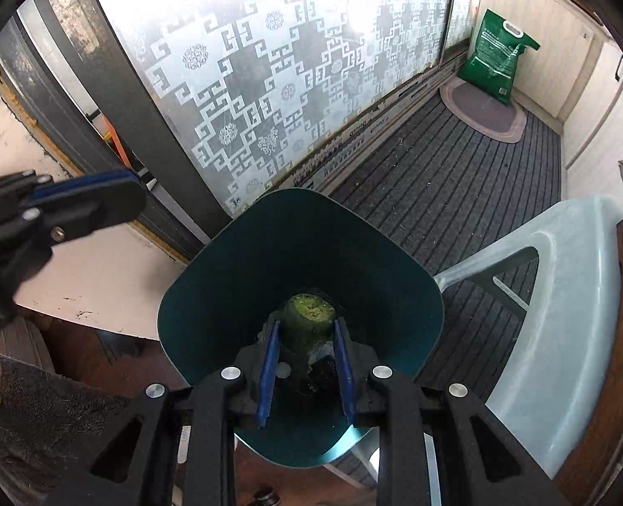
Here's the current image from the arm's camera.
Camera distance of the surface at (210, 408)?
5.8 cm or so.

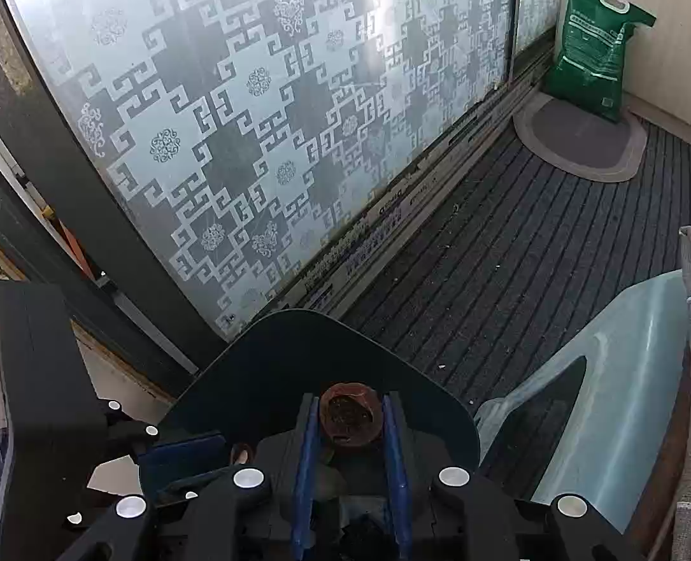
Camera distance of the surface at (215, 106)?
30.9 cm or so.

